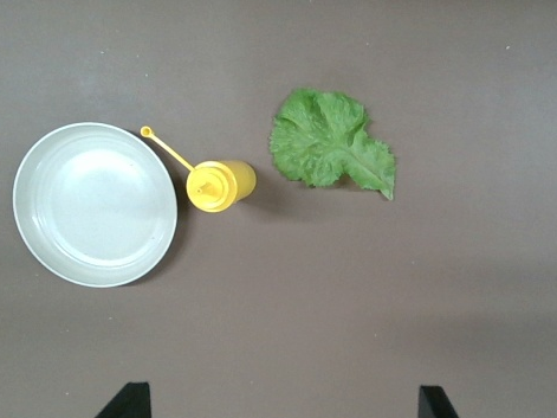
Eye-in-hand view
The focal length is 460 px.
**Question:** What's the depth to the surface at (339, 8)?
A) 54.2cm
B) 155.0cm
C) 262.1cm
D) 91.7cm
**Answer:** A)

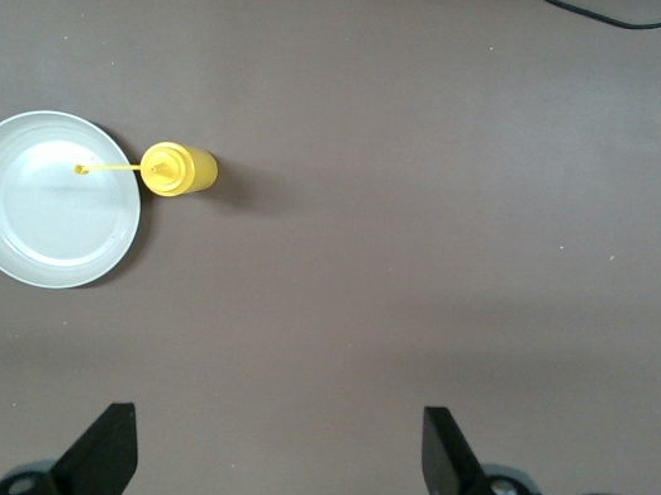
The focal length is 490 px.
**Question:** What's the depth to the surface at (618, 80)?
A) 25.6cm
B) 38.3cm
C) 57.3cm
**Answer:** C)

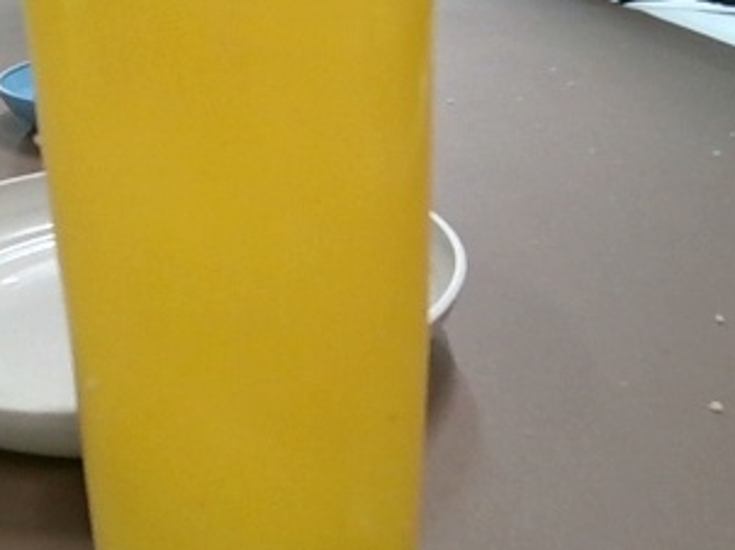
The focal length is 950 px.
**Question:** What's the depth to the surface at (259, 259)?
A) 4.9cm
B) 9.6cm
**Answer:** B)

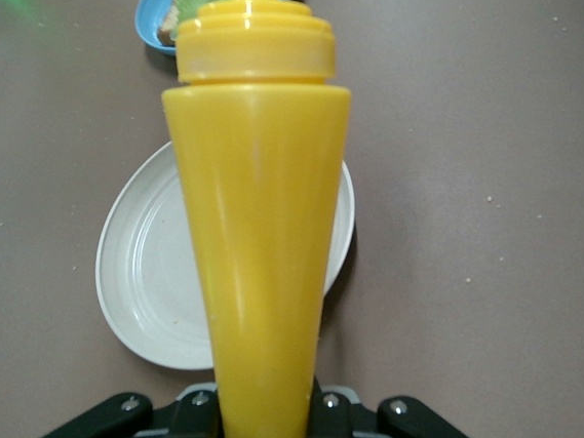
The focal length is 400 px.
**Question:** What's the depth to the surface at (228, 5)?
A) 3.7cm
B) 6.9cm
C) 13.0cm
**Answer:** B)

